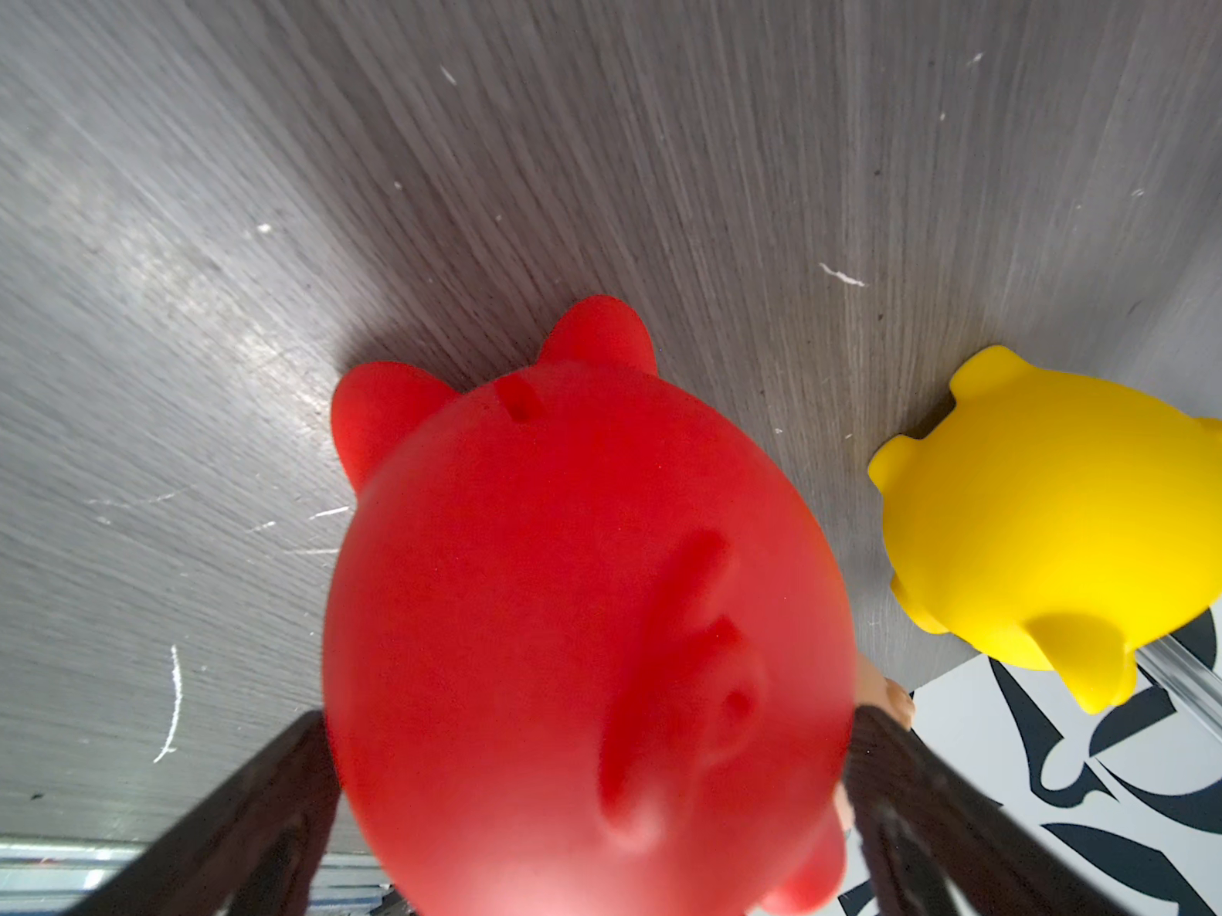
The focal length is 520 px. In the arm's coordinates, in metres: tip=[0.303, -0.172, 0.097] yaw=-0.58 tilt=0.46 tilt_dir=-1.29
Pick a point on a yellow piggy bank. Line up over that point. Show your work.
Yellow piggy bank: at (1070, 503)
Spot straight below the gripper: (481, 431)
Error right in the picture ≈ 0.182 m
Error up in the picture ≈ -0.034 m
Picture right, in the arm's axes = (cos(yaw), sin(yaw)) = (cos(-0.58), sin(-0.58)) = (0.836, -0.548)
Picture up, in the arm's axes = (-sin(yaw), cos(yaw)) = (0.548, 0.836)
Move = error right × picture right + error up × picture up = 0.182 × (0.836, -0.548) + (-0.034) × (0.548, 0.836) = (0.134, -0.128) m
Goal = tip + move = (0.303, -0.172) + (0.134, -0.128) = (0.437, -0.300) m
Length of the move = √(0.134² + (-0.128)²) = 0.185 m
Lined up before the move (within 0.02 m)? 0.185 ≥ 0.02, so no
